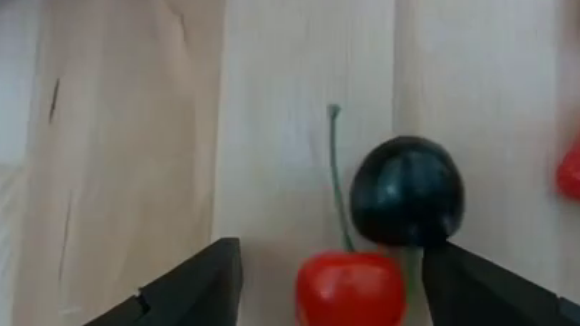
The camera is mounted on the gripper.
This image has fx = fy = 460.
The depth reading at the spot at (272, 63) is 115 millimeters.
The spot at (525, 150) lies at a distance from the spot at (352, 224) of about 51 millimeters.
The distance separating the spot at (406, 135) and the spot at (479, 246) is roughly 34 millimeters.
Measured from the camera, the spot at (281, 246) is 111 millimeters away.
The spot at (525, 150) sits 122 millimeters from the camera.
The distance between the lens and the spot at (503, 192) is 120 millimeters.
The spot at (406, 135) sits 118 millimeters from the camera.
